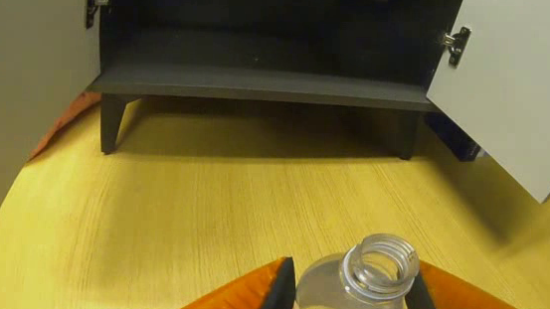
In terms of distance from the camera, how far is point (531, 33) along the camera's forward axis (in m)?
0.228

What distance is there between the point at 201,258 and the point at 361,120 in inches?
16.77

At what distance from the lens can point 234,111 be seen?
556 millimetres

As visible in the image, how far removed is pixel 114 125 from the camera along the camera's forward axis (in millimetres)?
389

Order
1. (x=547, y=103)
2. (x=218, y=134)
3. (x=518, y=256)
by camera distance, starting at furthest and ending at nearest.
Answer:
(x=218, y=134)
(x=518, y=256)
(x=547, y=103)

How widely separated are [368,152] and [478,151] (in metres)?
0.242

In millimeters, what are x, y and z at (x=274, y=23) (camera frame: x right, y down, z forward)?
(-13, -290, 580)

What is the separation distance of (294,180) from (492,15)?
0.356 meters

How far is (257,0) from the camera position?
0.543 metres

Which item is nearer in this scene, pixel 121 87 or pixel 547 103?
pixel 547 103

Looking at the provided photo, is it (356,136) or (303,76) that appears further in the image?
(356,136)

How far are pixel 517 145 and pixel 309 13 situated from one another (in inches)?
18.84

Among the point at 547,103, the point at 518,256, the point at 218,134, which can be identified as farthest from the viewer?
the point at 218,134

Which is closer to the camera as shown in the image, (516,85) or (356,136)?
(516,85)

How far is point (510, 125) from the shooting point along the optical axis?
269 millimetres

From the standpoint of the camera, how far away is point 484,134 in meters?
0.309

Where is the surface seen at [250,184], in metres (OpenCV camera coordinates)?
(-0.033, 0.044, 0.411)

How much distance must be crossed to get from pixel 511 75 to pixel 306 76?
10.36 inches

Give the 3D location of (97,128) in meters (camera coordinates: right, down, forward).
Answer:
(-0.289, -0.038, 0.453)

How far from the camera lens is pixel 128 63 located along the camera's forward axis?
0.369 m

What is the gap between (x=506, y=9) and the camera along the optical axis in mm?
256

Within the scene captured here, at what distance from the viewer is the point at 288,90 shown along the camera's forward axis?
37.0cm

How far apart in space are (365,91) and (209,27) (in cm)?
34.7
